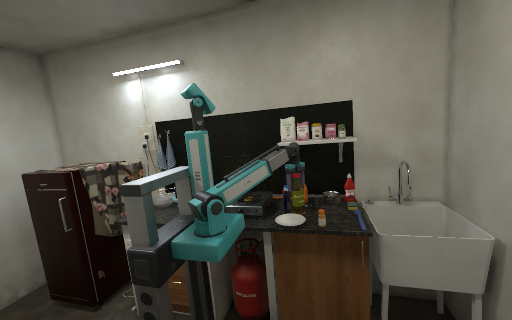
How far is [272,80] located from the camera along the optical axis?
1911 millimetres

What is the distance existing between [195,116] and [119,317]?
2.00 meters

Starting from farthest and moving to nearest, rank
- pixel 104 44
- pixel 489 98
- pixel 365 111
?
pixel 104 44
pixel 365 111
pixel 489 98

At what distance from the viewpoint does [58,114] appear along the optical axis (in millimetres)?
2648

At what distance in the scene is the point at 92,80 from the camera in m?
2.43

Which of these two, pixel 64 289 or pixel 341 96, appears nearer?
pixel 341 96

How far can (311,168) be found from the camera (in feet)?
6.34

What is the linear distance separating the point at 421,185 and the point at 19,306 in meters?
3.89

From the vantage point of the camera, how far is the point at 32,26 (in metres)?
1.94

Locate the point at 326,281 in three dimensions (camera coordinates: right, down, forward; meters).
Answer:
(0.465, 0.802, 1.454)

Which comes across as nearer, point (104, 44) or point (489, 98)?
point (489, 98)

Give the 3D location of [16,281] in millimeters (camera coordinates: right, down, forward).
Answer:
(-2486, 1261, 2288)

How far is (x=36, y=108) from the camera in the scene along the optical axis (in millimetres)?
2516

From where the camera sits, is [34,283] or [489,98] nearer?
[489,98]

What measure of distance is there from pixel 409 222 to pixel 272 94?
1489 mm

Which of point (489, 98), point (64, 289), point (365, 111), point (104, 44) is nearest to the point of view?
point (489, 98)

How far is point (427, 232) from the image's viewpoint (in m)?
1.65

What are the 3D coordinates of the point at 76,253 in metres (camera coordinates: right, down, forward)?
(-1.578, 0.822, 1.938)

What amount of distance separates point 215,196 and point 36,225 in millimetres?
2139

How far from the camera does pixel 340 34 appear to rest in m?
1.72

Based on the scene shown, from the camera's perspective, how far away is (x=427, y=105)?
1.64m

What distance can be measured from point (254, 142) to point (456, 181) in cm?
154.3

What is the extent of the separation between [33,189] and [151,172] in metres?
0.96
